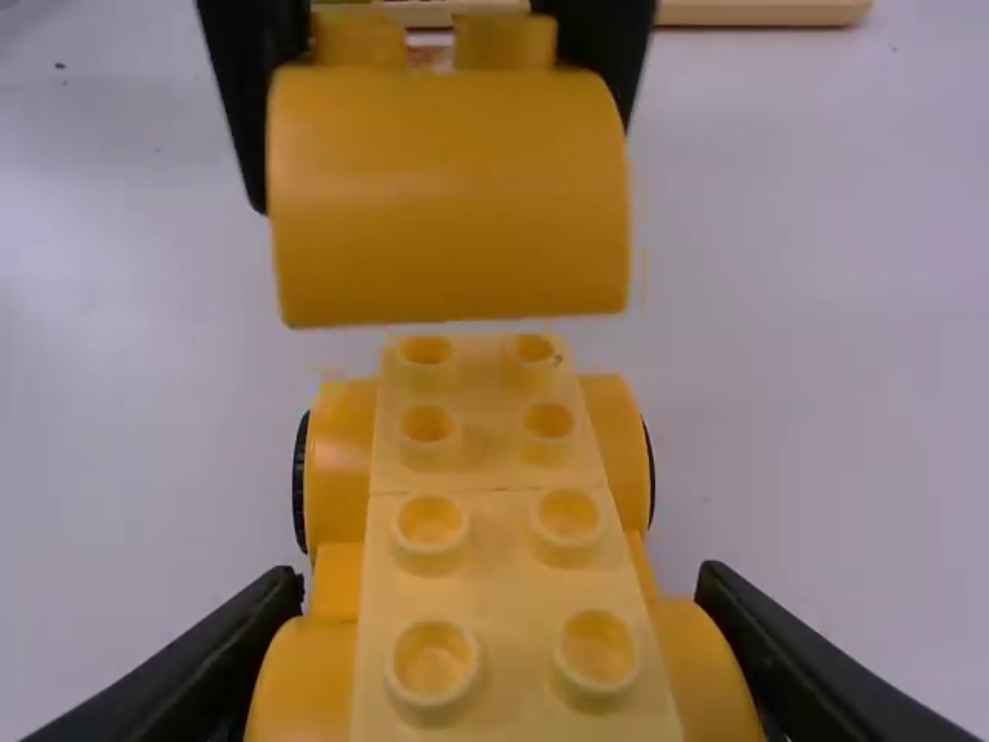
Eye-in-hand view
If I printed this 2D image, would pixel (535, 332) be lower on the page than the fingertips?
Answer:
No.
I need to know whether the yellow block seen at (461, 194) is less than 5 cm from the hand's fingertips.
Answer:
No.
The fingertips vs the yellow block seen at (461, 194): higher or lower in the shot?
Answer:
Lower.
